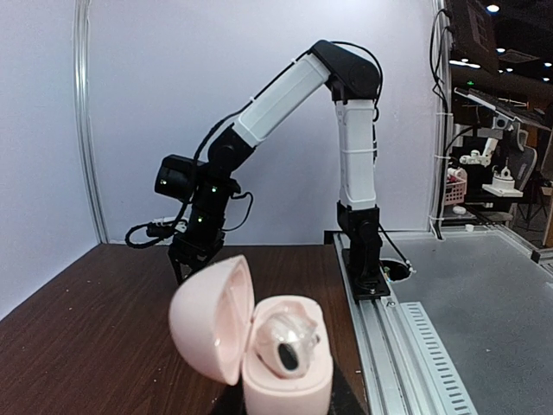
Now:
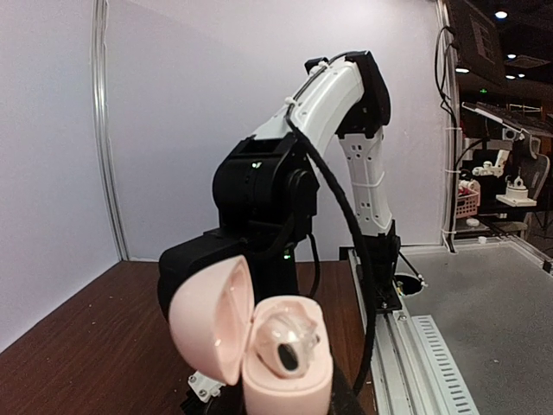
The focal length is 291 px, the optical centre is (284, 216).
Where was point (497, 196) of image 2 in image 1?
[483, 186]
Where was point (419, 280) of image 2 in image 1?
[407, 266]
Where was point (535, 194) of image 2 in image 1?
[521, 185]
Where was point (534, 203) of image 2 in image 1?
[520, 194]
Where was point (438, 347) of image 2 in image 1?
[429, 335]
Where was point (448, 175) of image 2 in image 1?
[437, 161]
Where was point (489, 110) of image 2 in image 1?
[482, 97]
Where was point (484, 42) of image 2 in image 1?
[479, 30]
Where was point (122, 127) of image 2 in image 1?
[102, 105]
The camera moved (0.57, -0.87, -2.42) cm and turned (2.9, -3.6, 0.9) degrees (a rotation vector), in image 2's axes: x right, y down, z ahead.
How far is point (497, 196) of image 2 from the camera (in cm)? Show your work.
In image 1: (483, 186)
Lens distortion: too large to triangulate
Depth ≈ 106.4 cm
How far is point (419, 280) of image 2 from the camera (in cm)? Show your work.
In image 1: (407, 266)
Lens distortion: too large to triangulate
Depth ≈ 58.1 cm
